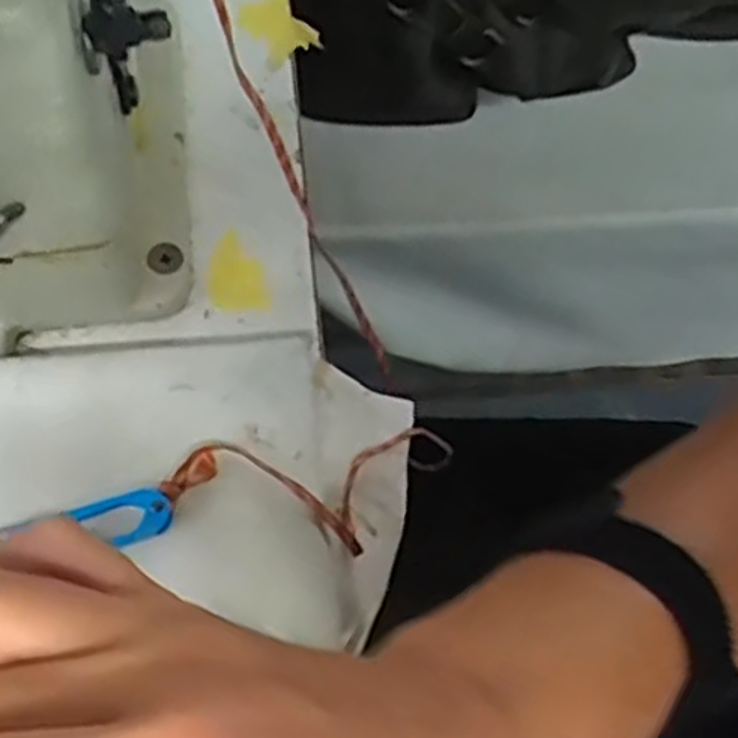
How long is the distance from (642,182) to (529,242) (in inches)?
3.51

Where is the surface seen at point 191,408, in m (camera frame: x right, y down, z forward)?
(-0.069, 0.016, 0.343)

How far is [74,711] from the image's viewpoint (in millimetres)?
154

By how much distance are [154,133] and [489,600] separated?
271 millimetres

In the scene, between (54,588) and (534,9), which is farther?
(534,9)

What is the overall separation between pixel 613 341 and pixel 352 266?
326mm

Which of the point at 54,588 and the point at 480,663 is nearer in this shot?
the point at 54,588

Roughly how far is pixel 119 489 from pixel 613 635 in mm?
185

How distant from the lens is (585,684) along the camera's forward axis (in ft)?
0.702

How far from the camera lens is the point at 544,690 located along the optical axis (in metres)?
0.207

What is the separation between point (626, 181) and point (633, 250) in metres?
0.056

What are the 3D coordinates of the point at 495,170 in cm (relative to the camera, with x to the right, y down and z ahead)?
(8.7, -13.7, 65.2)

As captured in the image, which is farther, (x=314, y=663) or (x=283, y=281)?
(x=283, y=281)

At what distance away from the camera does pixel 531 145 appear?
65.6cm

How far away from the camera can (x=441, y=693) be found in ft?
0.666

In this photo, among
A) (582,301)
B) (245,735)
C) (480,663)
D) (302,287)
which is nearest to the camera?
(245,735)

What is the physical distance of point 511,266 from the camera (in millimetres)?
704

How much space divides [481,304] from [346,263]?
14.5 centimetres

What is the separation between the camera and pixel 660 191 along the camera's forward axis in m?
0.679

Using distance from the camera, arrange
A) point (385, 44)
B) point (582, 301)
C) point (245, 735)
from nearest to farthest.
1. point (245, 735)
2. point (385, 44)
3. point (582, 301)

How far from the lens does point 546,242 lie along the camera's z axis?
0.676 metres

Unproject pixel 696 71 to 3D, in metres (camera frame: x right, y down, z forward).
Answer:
(0.237, -0.215, 0.702)

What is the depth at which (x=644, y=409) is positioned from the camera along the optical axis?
3.722 feet
